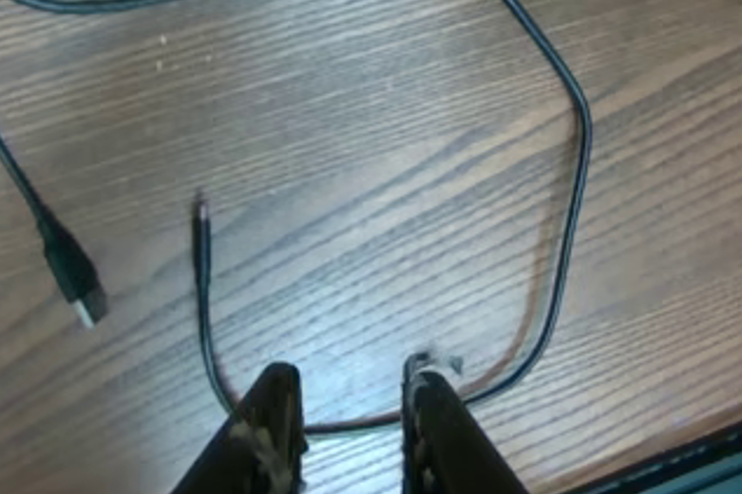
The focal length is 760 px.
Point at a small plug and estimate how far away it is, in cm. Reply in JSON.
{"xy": [69, 261], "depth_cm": 32.0}
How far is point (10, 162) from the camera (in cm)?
31.3
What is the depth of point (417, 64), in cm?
33.5
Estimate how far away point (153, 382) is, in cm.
34.6
